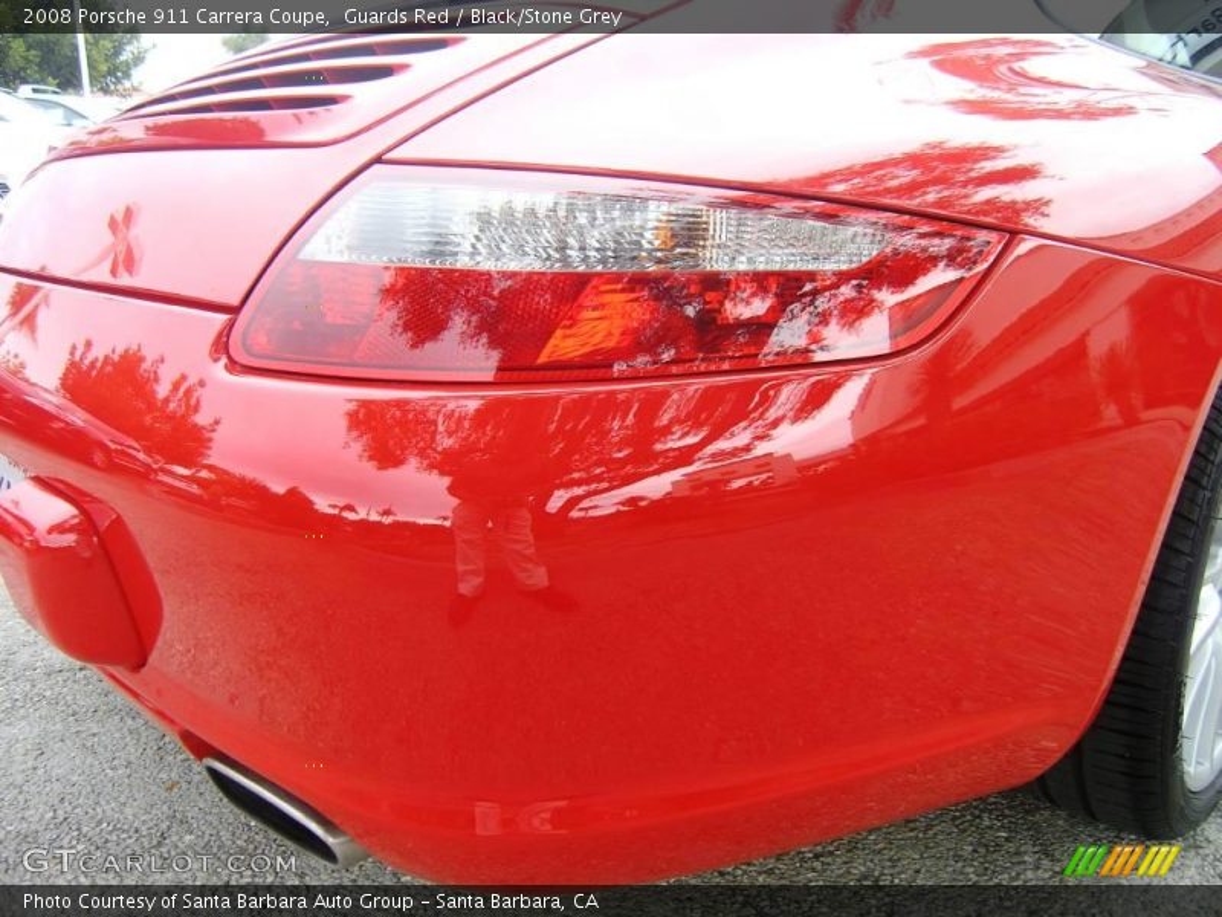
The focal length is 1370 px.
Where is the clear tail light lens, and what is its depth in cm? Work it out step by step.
Location: (591, 281)
Endpoints: (255, 294), (982, 269)
Size in the image = sqrt((982 - 255)^2 + (294 - 269)^2) = 727 px
True size: about 50.4 cm
Depth = focal length * true size / size in the image = 1370 * 50.4 / 727 = 95.0 cm
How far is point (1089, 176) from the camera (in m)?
1.01
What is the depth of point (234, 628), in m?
0.99
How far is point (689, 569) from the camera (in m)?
0.92
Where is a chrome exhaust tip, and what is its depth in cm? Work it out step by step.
Location: (283, 813)
Endpoints: (202, 761), (359, 861)
Size in the image = sqrt((359 - 202)^2 + (861 - 761)^2) = 186 px
True size: about 14.2 cm
Depth = focal length * true size / size in the image = 1370 * 14.2 / 186 = 104.6 cm
